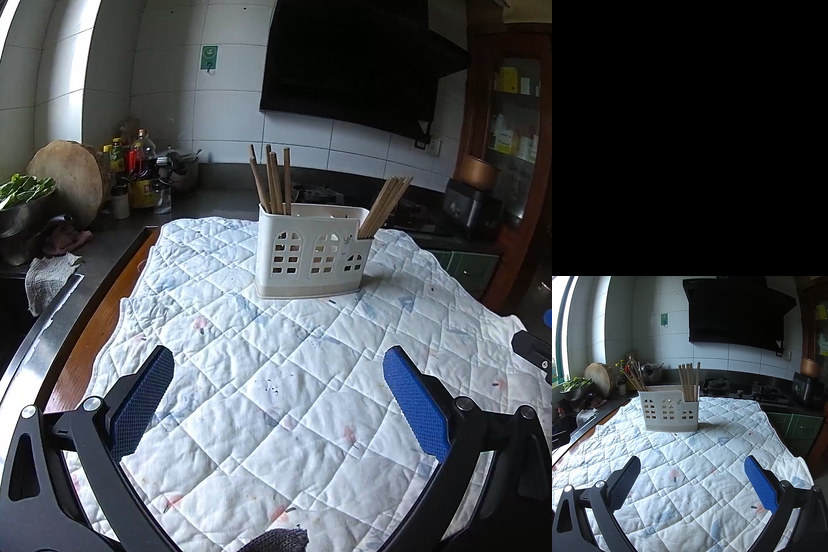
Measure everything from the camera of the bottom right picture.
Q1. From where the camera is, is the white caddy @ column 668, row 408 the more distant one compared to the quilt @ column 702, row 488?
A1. yes

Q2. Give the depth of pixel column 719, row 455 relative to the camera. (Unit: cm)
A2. 33.4 centimeters

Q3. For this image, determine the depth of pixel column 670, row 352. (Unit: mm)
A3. 1173 millimeters

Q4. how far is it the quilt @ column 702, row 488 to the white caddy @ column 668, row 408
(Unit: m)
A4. 0.253 meters

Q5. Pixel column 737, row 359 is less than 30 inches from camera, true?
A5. no

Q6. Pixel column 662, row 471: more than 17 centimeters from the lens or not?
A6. yes

